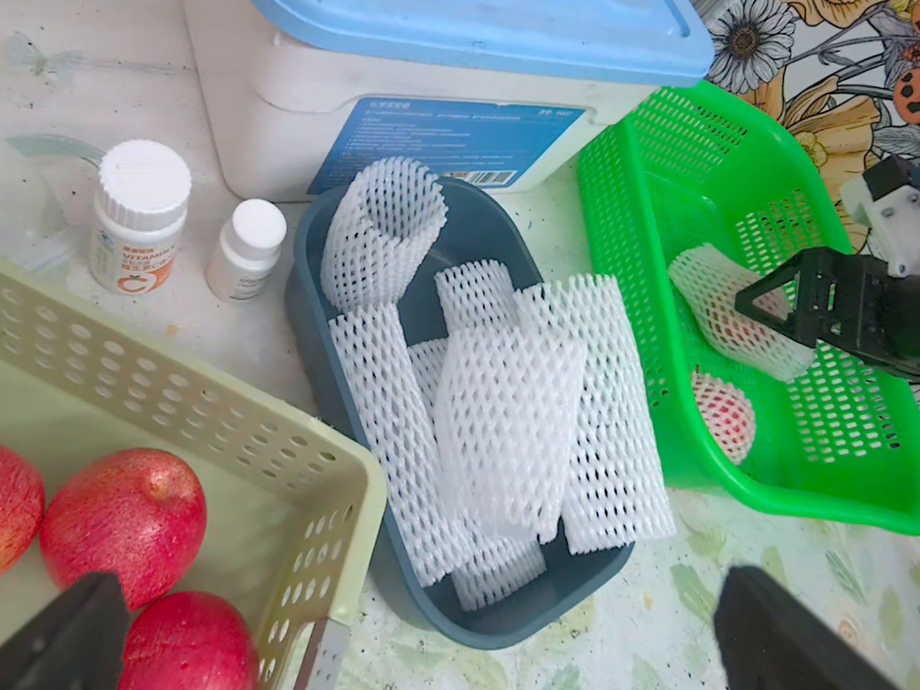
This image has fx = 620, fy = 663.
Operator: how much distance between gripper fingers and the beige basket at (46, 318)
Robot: 0.231 m
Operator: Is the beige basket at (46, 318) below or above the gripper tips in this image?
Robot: Above
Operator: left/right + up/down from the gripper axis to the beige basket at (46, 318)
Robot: Left 0.161 m and down 0.049 m
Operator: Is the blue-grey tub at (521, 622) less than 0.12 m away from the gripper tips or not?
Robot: No
